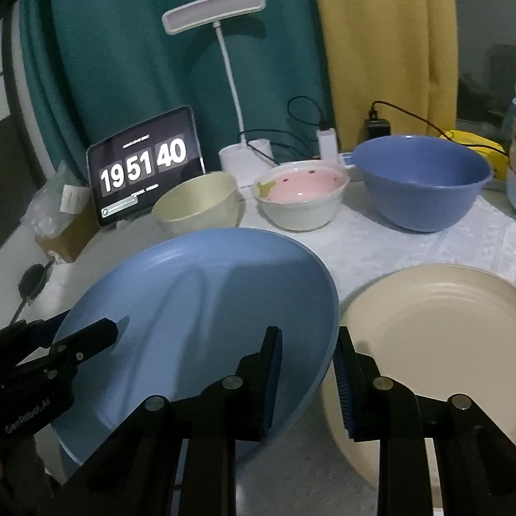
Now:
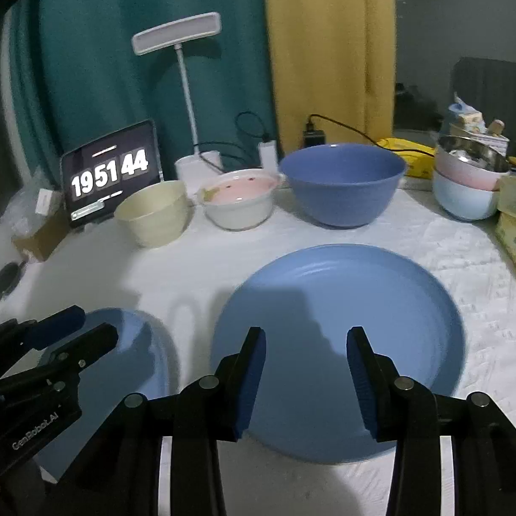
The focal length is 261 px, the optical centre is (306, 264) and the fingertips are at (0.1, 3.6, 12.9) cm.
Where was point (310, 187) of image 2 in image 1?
[392, 187]
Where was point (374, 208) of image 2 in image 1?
[458, 212]
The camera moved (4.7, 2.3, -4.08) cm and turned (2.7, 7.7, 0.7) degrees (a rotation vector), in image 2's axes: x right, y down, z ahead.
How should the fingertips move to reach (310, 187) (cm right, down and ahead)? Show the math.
Same point in image 1: (392, 187)
Lens distortion: too large to triangulate
Depth by eye ≈ 27.7 cm
Right of the camera ≈ 0.5 cm
Down from the camera ≈ -8.4 cm
Offset = (right, down, depth) - fingertips = (0.5, -8.4, 27.7) - (0.1, 3.6, 12.9) = (0.4, -12.0, 14.8) cm
Is that point where the fingertips would close? no
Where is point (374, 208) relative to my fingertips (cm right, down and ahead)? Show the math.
Same point in image 1: (458, 212)
Lens distortion: too large to triangulate
Depth by eye ≈ 30.0 cm
Right of the camera ≈ 8.2 cm
Down from the camera ≈ -6.7 cm
Offset = (right, down, depth) - fingertips = (8.2, -6.7, 30.0) - (0.1, 3.6, 12.9) = (8.1, -10.3, 17.1) cm
Is that point where the fingertips would close? no
